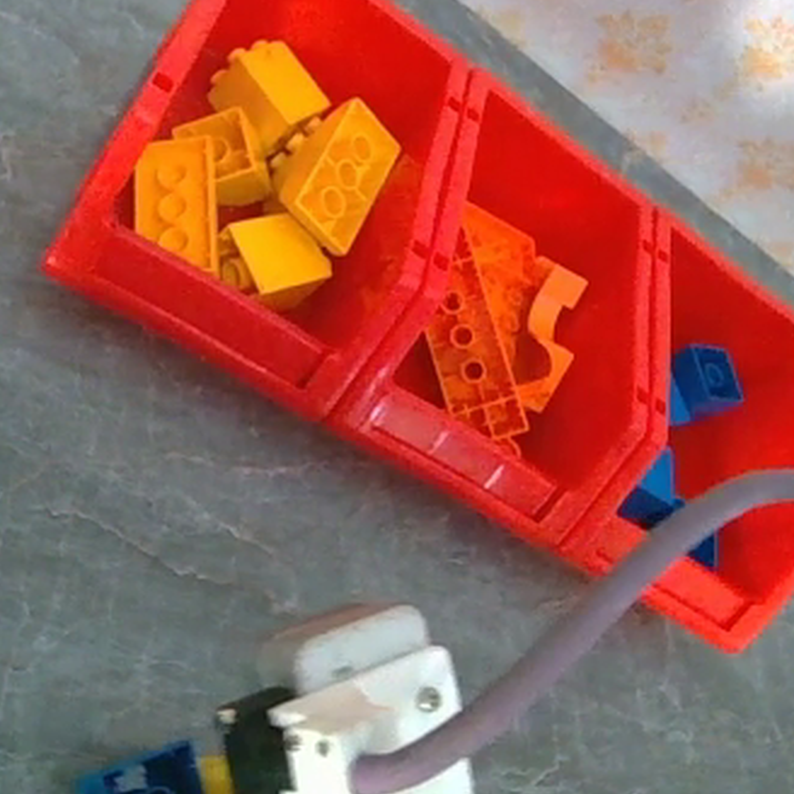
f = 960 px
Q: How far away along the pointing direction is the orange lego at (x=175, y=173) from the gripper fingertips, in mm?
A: 307 millimetres
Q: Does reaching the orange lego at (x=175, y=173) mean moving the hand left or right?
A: Left
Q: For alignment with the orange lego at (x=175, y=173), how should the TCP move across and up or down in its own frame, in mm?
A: Left 75 millimetres, down 41 millimetres
